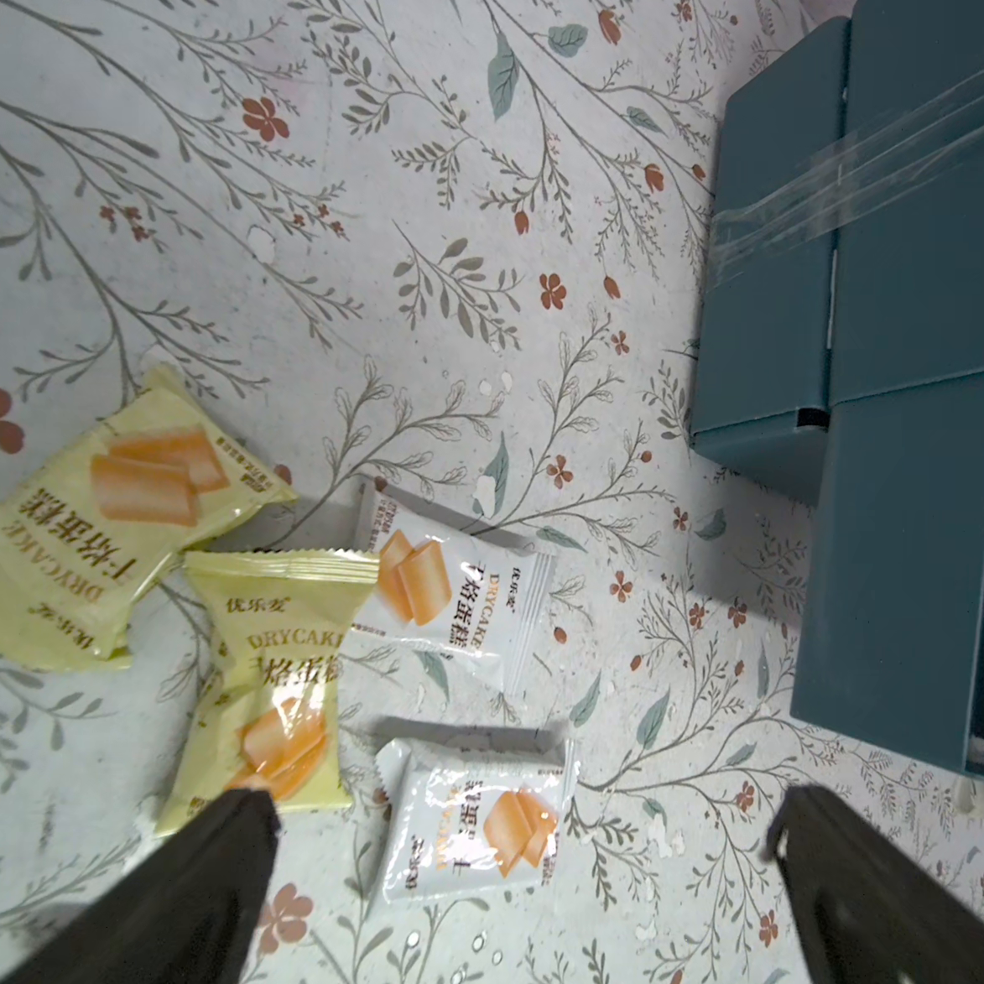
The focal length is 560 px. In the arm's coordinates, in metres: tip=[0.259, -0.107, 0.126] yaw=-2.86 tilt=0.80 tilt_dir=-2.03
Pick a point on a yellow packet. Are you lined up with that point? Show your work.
Yellow packet: pixel (39, 578)
Spot straight below the gripper: (338, 684)
Gap right in the image ≈ -0.078 m
Gap up in the image ≈ 0.036 m
Image right, in the arm's axes = (cos(yaw), sin(yaw)) = (cos(-2.86), sin(-2.86)) = (-0.961, -0.278)
Image up, in the arm's axes = (-sin(yaw), cos(yaw)) = (0.278, -0.961)
Move = gap right × image right + gap up × image up = -0.078 × (-0.961, -0.278) + 0.036 × (0.278, -0.961) = (0.085, -0.013) m
Target = tip + move = (0.259, -0.107) + (0.085, -0.013) = (0.344, -0.120) m
Length of the move = √(0.085² + (-0.013)²) = 0.086 m
Lined up (within 0.02 m)? 0.086 ≥ 0.02, so no
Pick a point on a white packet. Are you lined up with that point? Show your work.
White packet: pixel (459, 592)
Spot straight below the gripper: (338, 684)
Gap right in the image ≈ 0.037 m
Gap up in the image ≈ 0.029 m
Image right, in the arm's axes = (cos(yaw), sin(yaw)) = (cos(-2.86), sin(-2.86)) = (-0.961, -0.278)
Image up, in the arm's axes = (-sin(yaw), cos(yaw)) = (0.278, -0.961)
Move = gap right × image right + gap up × image up = 0.037 × (-0.961, -0.278) + 0.029 × (0.278, -0.961) = (-0.027, -0.038) m
Target = tip + move = (0.259, -0.107) + (-0.027, -0.038) = (0.232, -0.145) m
Length of the move = √((-0.027)² + (-0.038)²) = 0.047 m
Lined up (within 0.02 m)? 0.047 ≥ 0.02, so no
